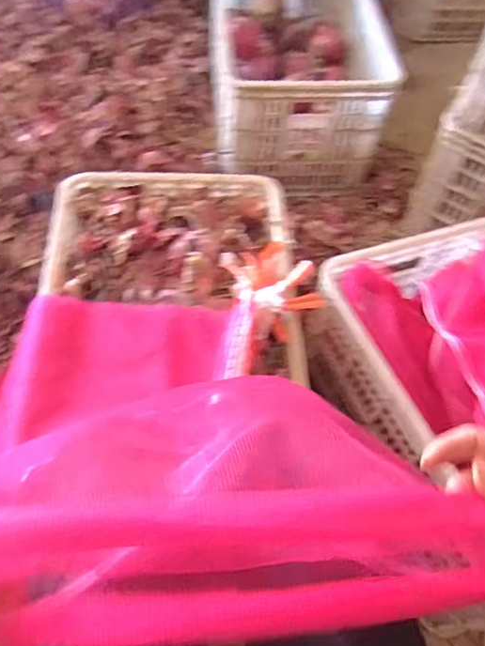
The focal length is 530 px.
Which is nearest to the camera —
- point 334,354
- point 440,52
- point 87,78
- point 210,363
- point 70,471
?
point 70,471

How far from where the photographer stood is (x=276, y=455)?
0.390m

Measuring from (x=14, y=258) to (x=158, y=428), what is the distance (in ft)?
1.950

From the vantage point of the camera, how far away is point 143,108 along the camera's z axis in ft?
4.477

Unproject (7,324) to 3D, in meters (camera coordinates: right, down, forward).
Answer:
(-0.398, 0.003, 0.875)

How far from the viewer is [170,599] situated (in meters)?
0.322

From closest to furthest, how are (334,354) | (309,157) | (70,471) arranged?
(70,471) → (334,354) → (309,157)

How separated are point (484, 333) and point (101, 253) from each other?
0.550m

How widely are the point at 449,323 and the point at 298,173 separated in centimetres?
67.8

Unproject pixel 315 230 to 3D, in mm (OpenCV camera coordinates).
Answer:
(163, -207, 1212)

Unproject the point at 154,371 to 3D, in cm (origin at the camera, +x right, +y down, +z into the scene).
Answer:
(-11.3, 6.3, 66.9)

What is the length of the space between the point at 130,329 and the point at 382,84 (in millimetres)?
824

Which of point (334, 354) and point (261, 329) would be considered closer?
point (261, 329)

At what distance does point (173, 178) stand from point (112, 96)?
0.570m

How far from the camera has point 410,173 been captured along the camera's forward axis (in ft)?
4.443

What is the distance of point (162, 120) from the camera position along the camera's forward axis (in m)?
1.356

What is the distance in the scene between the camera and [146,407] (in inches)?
21.13

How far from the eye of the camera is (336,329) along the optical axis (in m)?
0.802

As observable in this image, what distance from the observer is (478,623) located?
26.07 inches

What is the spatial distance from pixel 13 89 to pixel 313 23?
2.663 feet

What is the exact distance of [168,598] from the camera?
322 mm

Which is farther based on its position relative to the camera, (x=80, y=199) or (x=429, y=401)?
(x=80, y=199)

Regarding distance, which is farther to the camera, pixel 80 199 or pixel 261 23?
pixel 261 23
